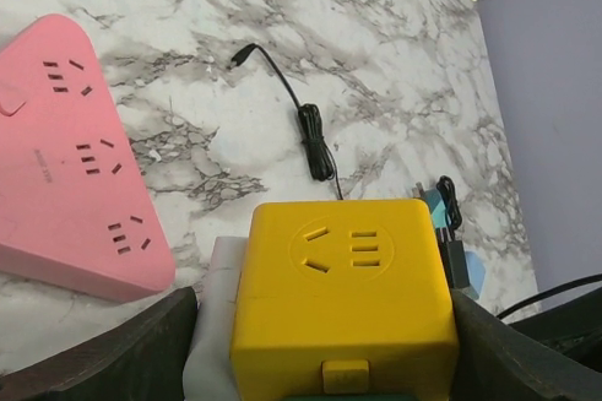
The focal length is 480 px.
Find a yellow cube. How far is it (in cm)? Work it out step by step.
Position in the image: (343, 302)
Edges: (235, 327), (453, 321)
Apparent span = √((453 - 235)² + (327 - 321)²) = 218 px
Real span ≈ 5.6 cm
Distance from the camera = focal length · real span / apparent span = 480 · 5.6 / 218 = 12.3 cm
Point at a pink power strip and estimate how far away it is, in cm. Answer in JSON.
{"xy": [49, 204], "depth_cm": 21.4}
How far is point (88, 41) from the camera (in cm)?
25.2
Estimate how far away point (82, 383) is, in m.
0.081
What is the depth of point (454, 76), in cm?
68.6
